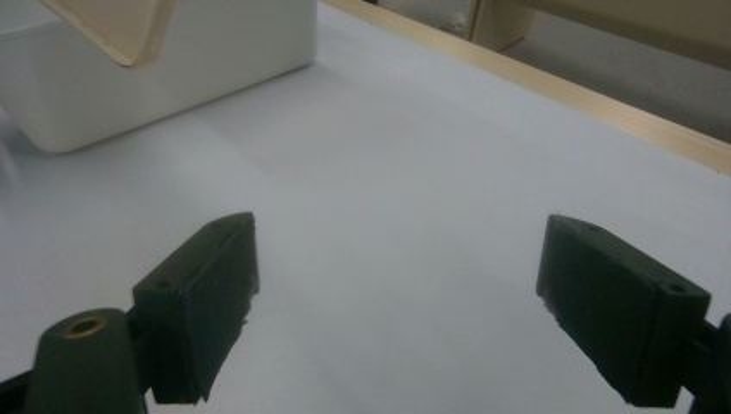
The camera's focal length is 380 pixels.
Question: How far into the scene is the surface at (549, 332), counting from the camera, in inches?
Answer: ~7.9 inches

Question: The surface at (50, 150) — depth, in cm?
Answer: ~28.1 centimetres

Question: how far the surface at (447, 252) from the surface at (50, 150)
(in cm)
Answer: ~30.1 centimetres

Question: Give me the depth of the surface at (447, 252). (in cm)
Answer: ~23.6 centimetres

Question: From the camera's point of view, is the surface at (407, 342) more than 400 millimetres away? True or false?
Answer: false

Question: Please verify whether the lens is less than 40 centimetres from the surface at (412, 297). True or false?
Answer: true

